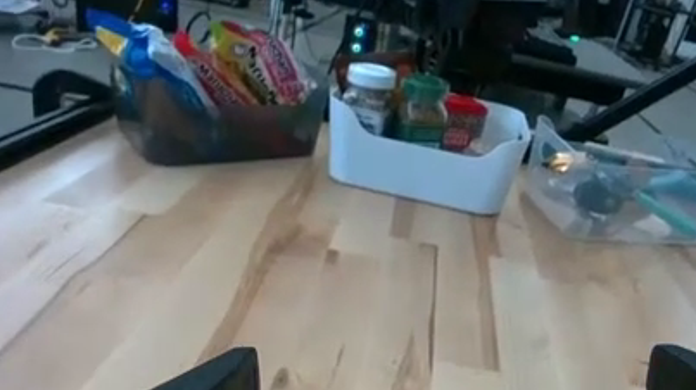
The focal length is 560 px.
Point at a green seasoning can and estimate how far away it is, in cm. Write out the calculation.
Position in the image: (422, 118)
Edge pixels: (418, 144), (429, 76)
Apparent span = √((429 − 418)² + (144 − 76)²) = 69 px
Real span ≈ 6.2 cm
Distance from the camera = focal length × real span ÷ apparent span = 560 × 6.2 ÷ 69 = 50.3 cm
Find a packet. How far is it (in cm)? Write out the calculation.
Position in the image: (253, 50)
Edge pixels: (218, 22), (302, 99)
Apparent span = √((302 − 218)² + (99 − 22)²) = 114 px
Real span ≈ 10.3 cm
Distance from the camera = focal length × real span ÷ apparent span = 560 × 10.3 ÷ 114 = 50.6 cm
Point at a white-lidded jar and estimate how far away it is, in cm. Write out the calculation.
Position in the image: (372, 78)
Edge pixels: (362, 127), (374, 64)
Apparent span = √((374 − 362)² + (127 − 64)²) = 64 px
Real span ≈ 5.8 cm
Distance from the camera = focal length × real span ÷ apparent span = 560 × 5.8 ÷ 64 = 50.8 cm
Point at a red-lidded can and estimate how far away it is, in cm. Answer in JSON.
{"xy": [467, 113], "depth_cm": 57.7}
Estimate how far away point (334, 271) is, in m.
0.41
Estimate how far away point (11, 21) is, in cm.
351.9
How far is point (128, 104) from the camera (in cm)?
50.2
